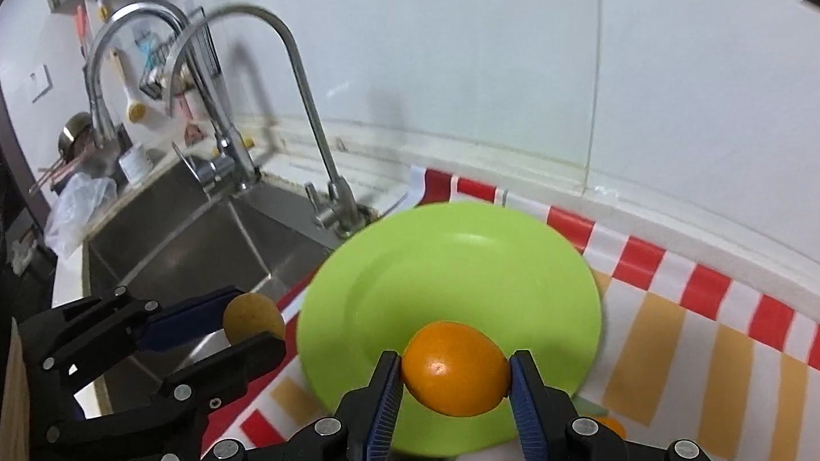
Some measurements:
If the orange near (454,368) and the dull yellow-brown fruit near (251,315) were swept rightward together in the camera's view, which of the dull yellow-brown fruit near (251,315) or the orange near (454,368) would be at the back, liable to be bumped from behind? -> The dull yellow-brown fruit
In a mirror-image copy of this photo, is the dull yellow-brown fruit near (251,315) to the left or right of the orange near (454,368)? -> Right
